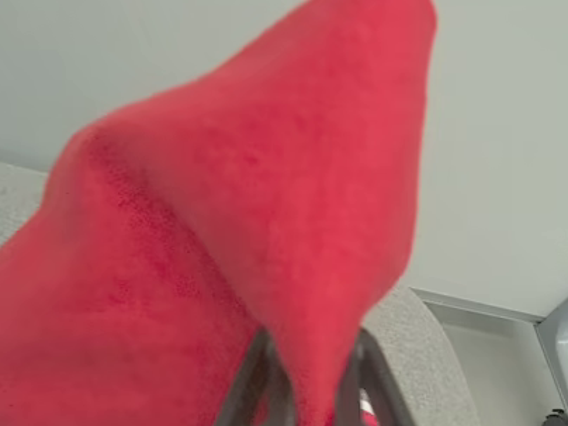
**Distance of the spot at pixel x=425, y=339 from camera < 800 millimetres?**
yes

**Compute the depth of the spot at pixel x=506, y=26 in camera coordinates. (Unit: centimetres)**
Its depth is about 63.1 centimetres.

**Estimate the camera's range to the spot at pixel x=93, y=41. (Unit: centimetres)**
60.1 centimetres from the camera.

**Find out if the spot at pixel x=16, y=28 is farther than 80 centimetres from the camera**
no

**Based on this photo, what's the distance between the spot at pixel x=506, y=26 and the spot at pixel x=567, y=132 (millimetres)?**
Estimated: 153 millimetres.

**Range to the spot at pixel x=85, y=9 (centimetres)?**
Its depth is about 58.2 centimetres.

